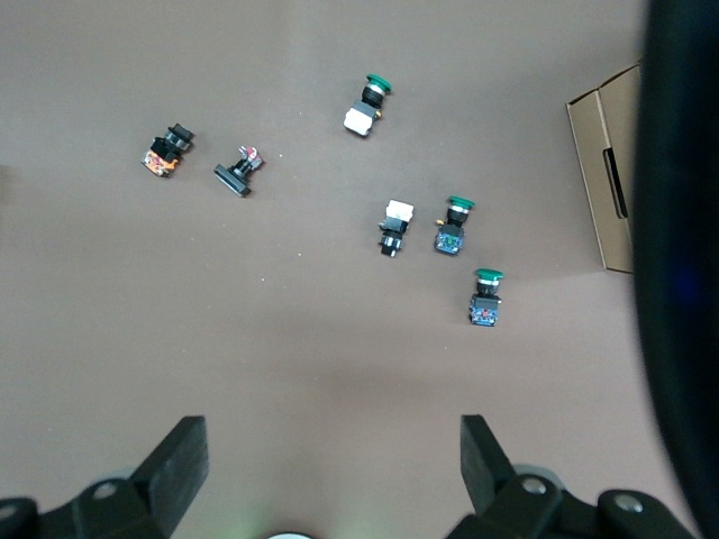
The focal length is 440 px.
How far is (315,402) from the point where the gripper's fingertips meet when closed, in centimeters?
52.8

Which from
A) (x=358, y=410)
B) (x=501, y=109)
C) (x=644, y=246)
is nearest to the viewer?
(x=644, y=246)

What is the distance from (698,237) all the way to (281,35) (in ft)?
1.850

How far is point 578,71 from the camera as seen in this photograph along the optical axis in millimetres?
599

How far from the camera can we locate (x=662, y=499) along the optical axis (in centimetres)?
65.8

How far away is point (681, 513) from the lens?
0.660 metres

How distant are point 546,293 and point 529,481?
575mm

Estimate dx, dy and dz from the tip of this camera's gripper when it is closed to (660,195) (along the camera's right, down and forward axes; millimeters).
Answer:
(222, -113, 141)

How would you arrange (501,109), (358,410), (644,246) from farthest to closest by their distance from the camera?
(358,410) → (501,109) → (644,246)

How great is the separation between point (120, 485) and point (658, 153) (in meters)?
0.360

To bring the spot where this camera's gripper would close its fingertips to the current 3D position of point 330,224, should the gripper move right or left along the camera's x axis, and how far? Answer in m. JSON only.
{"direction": "left", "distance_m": 0.035}

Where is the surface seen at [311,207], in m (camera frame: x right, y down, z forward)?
(-0.074, -0.094, 0.636)

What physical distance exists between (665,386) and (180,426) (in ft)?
1.118

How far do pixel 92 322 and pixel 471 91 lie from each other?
66.5 centimetres

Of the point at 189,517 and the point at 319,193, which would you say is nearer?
the point at 319,193

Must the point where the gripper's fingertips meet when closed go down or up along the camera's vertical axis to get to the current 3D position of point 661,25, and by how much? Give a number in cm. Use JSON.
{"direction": "up", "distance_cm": 23.0}

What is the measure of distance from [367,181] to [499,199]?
0.190 metres

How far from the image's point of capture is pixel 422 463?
26.42 inches

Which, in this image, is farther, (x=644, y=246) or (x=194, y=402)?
(x=194, y=402)

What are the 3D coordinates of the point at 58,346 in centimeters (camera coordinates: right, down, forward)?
(-47.7, 11.8, 67.8)

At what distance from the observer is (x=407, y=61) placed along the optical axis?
60.8 cm

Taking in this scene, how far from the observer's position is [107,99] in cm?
63.2

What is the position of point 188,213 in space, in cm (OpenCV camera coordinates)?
(-25.9, -8.6, 64.5)

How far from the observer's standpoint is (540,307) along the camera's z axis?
637 millimetres

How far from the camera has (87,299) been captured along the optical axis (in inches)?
26.27

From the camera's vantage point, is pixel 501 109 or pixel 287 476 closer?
pixel 501 109

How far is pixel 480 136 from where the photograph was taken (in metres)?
0.614
